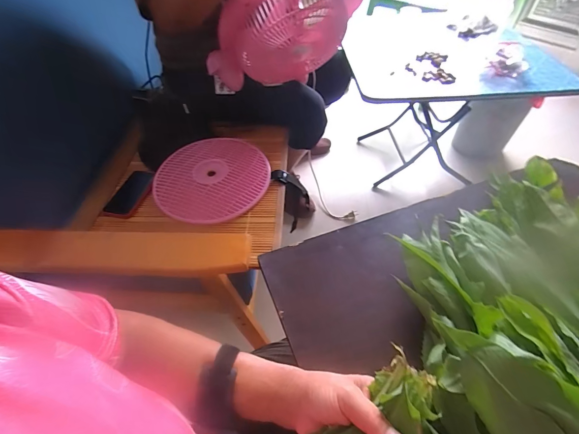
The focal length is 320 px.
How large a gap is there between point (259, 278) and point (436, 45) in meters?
1.07

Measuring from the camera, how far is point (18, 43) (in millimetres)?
1046

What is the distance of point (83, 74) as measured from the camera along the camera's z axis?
108.4 cm

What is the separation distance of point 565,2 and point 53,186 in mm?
2779

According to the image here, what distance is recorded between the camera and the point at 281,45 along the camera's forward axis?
719 millimetres

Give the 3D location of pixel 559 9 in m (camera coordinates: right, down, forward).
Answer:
(1.554, -1.198, 1.829)

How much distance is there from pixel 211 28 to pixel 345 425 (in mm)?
853

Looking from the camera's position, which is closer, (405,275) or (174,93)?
(405,275)

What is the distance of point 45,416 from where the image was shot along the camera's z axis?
0.17 m

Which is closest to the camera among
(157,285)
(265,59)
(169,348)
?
(169,348)

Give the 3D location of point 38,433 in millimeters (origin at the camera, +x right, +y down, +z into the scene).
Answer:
(-126, 109, 160)

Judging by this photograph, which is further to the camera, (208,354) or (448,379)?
(208,354)

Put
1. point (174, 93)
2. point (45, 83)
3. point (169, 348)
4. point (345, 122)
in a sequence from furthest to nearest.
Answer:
point (345, 122) > point (45, 83) > point (174, 93) > point (169, 348)

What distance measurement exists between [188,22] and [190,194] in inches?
16.95

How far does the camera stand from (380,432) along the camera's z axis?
0.26 meters

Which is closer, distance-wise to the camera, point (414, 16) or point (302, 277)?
point (302, 277)

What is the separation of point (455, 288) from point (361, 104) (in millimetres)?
1177

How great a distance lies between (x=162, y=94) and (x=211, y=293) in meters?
0.59

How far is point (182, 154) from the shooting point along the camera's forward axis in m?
0.78

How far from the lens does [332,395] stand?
0.29 meters

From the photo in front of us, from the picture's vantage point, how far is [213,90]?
86.1 cm

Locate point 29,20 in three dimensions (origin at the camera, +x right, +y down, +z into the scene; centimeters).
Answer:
(-85.3, -64.4, 104.0)

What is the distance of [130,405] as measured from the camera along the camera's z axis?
0.667 feet
